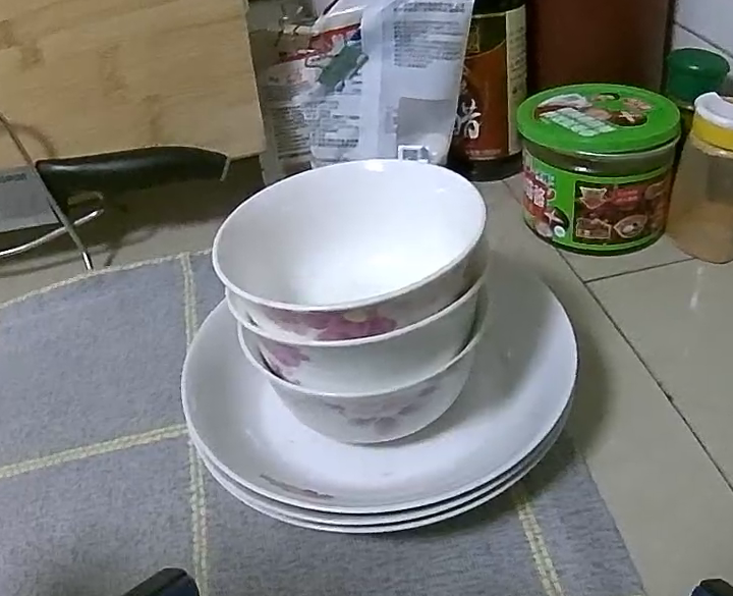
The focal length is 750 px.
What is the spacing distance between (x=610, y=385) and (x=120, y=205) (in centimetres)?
39.8

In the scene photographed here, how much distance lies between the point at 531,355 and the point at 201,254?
0.803 feet

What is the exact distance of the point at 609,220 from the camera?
434mm

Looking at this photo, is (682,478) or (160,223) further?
(160,223)

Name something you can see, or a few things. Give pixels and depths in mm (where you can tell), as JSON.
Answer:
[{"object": "bowls", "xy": [350, 287]}, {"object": "tin", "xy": [596, 165], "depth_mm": 415}, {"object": "plates", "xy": [502, 409], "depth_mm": 348}]

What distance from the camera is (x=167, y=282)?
1.579ft

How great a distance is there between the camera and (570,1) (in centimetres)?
47.2

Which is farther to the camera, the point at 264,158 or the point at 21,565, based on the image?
the point at 264,158

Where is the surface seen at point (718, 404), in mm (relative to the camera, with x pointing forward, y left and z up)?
(346, -175, -50)

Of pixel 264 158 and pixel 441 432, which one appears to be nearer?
pixel 441 432

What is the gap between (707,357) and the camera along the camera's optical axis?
0.37 meters

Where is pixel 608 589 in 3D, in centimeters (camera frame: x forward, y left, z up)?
(27.3, -9.5, -11.4)

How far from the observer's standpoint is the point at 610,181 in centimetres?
41.8

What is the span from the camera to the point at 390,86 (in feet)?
1.59

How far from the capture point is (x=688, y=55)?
438 millimetres

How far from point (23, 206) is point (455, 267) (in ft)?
1.10

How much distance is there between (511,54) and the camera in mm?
480

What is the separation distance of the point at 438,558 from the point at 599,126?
266 millimetres
